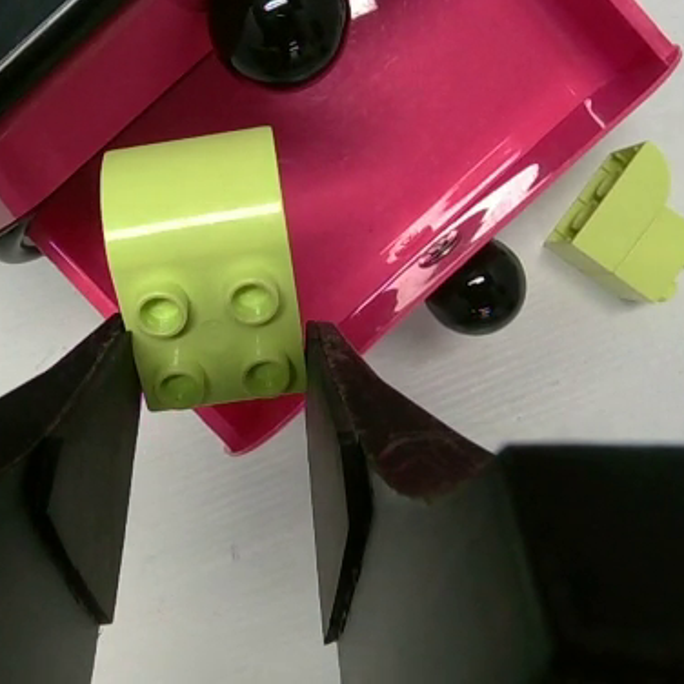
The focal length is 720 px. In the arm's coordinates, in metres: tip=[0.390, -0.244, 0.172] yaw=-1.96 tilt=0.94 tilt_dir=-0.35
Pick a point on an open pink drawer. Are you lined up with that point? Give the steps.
Open pink drawer: at (537, 11)
Where the gripper would land if lowered vertically: (224, 334)
Error right in the image: about 0.091 m
Error up in the image: about 0.098 m
Image right, in the arm's axes = (cos(yaw), sin(yaw)) = (cos(-1.96), sin(-1.96)) = (-0.379, -0.925)
Image up, in the arm's axes = (-sin(yaw), cos(yaw)) = (0.925, -0.379)
Move = error right * image right + error up * image up = 0.091 * (-0.379, -0.925) + 0.098 * (0.925, -0.379) = (0.056, -0.121) m
New position = tip + move = (0.390, -0.244) + (0.056, -0.121) = (0.446, -0.365) m
Distance to move = sqrt(0.056^2 + (-0.121)^2) = 0.133 m
Lined up (within 0.02 m)? 0.133 >= 0.02, so no
